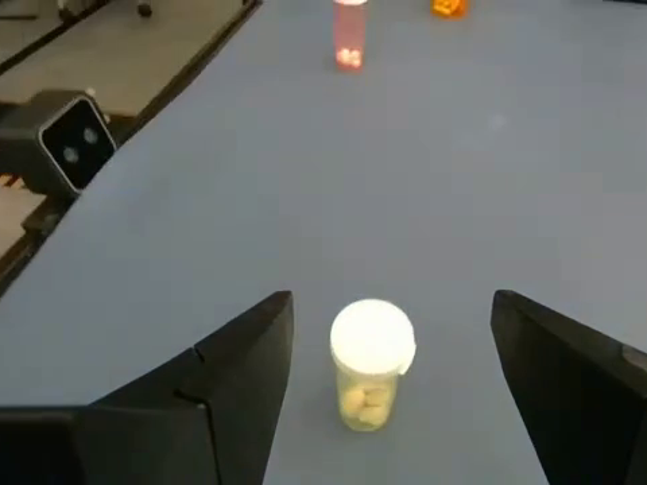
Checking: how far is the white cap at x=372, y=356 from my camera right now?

0.132 m

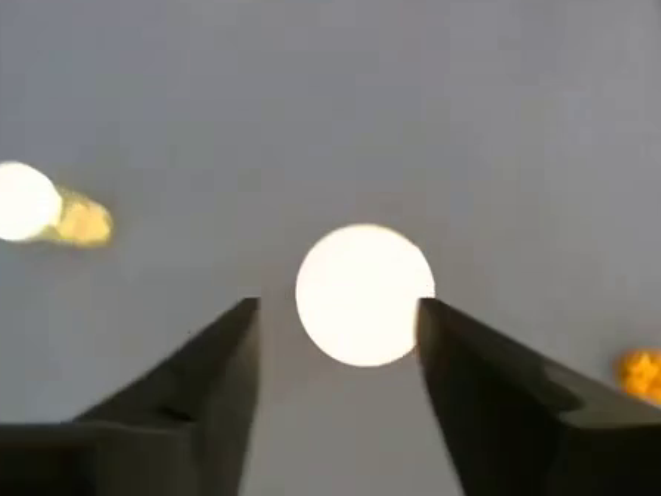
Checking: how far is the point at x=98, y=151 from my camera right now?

0.219 m

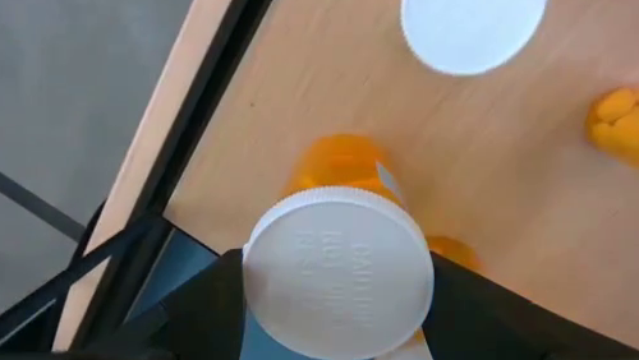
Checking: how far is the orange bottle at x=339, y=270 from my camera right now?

0.093 m

